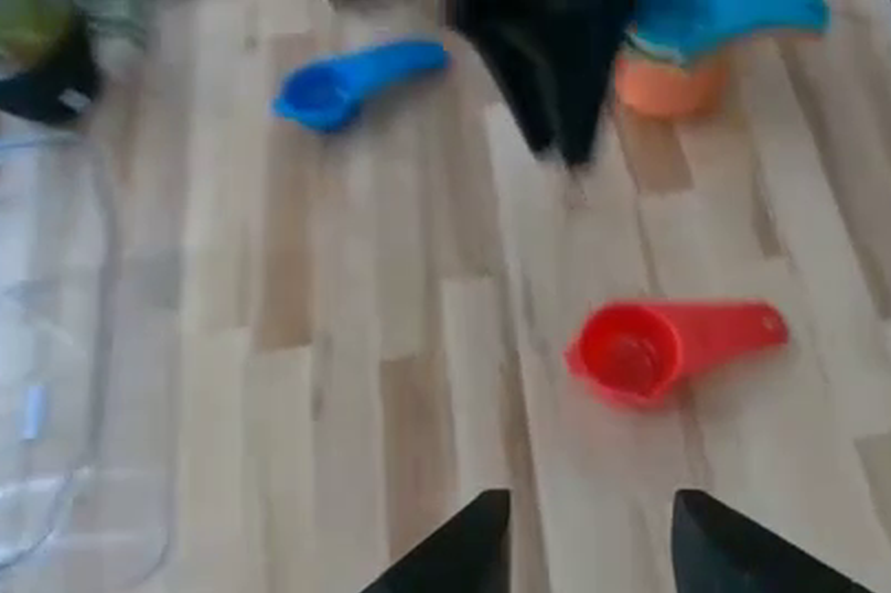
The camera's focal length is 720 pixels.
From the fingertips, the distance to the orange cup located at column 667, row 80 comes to 43.5 cm.
